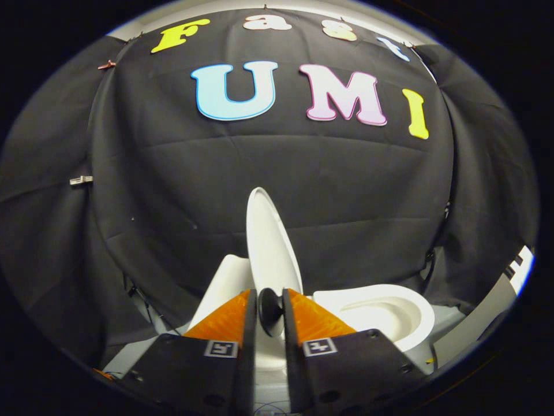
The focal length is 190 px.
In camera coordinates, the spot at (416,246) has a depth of 34.6 inches.
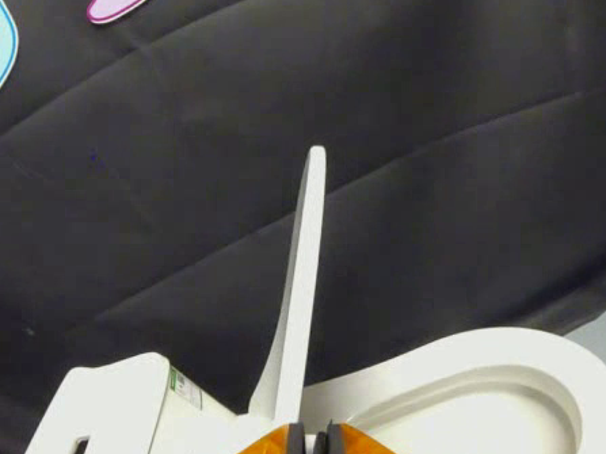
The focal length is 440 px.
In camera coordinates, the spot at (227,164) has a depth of 27.5 inches.
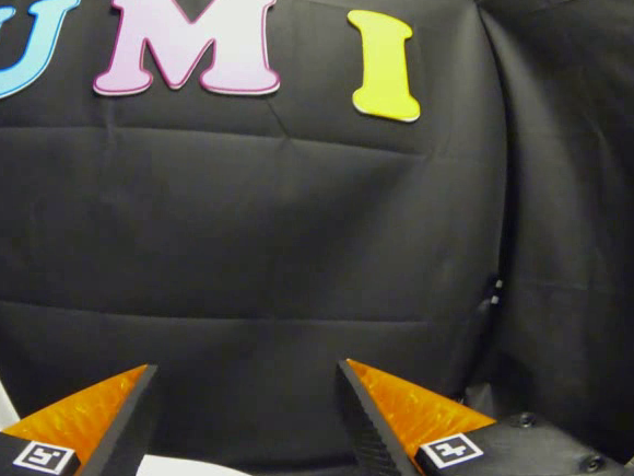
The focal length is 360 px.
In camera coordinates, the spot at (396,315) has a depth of 29.3 inches.
